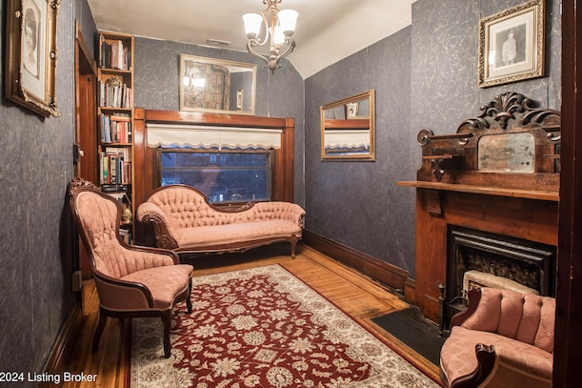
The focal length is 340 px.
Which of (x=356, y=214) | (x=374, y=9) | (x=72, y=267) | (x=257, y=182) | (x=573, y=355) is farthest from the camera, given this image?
(x=257, y=182)

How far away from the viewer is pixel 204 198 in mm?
4739

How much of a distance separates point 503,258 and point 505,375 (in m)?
1.32

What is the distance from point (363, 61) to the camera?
13.1 ft

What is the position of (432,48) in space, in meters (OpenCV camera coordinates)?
(1.18, -1.21, 2.84)

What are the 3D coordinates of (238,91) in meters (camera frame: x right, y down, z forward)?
(-0.75, -1.46, 4.91)

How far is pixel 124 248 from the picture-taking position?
8.76 ft

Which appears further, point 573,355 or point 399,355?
point 399,355

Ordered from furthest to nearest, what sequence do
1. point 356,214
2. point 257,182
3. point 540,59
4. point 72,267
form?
point 257,182 > point 356,214 > point 72,267 > point 540,59

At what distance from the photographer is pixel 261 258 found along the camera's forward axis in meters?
4.57

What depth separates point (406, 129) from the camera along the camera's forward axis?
3402 mm

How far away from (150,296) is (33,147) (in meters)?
1.07

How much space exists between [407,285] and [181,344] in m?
2.05

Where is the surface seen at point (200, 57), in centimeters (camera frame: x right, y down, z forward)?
(-121, -182, 459)

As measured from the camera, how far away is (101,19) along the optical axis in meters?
3.91

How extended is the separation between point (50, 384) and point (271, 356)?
123 cm

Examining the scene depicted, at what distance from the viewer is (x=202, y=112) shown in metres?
4.72

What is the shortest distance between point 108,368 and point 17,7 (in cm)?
195

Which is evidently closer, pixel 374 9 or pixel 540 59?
pixel 540 59

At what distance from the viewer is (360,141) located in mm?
4094

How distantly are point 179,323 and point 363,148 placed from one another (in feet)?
8.80

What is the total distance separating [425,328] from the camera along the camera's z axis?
8.73 ft

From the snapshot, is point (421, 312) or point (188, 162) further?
point (188, 162)
